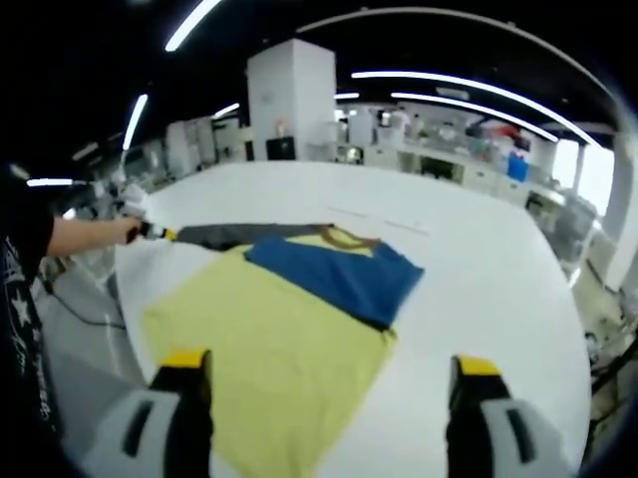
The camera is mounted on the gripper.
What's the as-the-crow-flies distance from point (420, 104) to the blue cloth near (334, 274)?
7.09m
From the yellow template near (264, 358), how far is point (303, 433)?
Somewhere around 0.10m.
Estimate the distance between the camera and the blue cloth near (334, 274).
About 0.34m.
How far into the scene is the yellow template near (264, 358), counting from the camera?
Around 0.22m.
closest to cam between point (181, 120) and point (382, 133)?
The nearer one is point (382, 133).
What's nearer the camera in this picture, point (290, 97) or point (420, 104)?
Point (290, 97) is in front.
